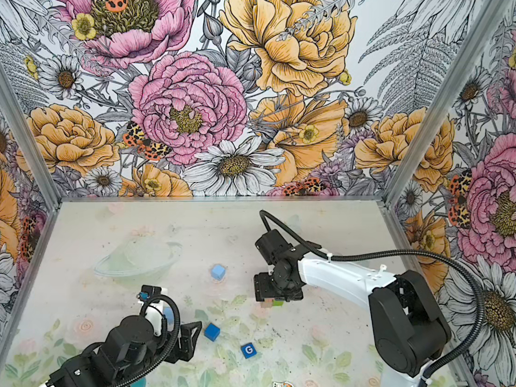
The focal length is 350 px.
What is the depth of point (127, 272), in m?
1.058
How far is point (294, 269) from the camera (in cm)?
69.3
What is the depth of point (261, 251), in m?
0.812
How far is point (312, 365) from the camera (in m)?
0.874
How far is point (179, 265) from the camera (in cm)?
106.5
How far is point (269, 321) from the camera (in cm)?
94.5
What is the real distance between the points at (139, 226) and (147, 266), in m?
0.167
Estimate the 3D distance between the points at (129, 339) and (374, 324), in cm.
37.3
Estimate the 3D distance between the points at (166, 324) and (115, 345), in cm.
9.2
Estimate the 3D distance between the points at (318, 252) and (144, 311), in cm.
34.0
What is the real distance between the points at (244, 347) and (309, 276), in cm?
31.6
